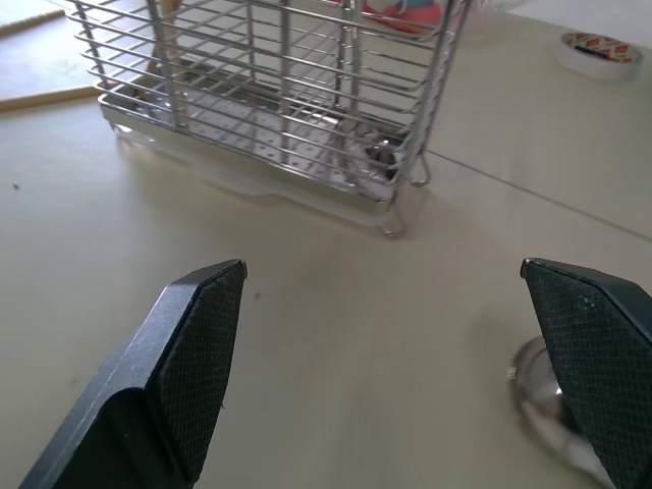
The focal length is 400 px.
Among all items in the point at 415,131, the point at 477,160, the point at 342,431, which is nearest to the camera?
the point at 342,431

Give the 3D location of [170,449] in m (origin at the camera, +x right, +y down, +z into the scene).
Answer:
(-0.023, 0.032, 0.062)

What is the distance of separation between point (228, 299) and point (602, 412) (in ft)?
0.245

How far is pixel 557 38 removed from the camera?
50.7 centimetres

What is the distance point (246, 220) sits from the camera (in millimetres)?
238

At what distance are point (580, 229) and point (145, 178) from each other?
0.283 metres

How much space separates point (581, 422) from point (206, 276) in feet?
0.258

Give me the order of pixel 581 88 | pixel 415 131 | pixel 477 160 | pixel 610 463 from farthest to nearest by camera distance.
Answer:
pixel 581 88 → pixel 477 160 → pixel 415 131 → pixel 610 463

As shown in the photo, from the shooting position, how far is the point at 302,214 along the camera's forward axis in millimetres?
245

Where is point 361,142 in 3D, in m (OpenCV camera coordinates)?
(0.025, -0.065, 0.255)

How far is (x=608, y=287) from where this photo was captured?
7.4 cm

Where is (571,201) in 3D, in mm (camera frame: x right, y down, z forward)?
(173, -30, 276)

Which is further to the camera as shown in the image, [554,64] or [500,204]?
[554,64]

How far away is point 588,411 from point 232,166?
0.737ft

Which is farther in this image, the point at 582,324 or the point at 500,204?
the point at 500,204

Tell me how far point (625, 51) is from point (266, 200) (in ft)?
1.534

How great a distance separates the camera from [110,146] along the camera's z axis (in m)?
0.282

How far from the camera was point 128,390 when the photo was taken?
56mm

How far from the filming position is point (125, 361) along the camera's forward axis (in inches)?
2.37

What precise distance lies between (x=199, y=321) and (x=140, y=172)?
225mm

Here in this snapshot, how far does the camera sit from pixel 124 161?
0.891 ft

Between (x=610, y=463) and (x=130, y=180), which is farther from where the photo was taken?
(x=130, y=180)

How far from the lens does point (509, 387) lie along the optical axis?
0.170 metres
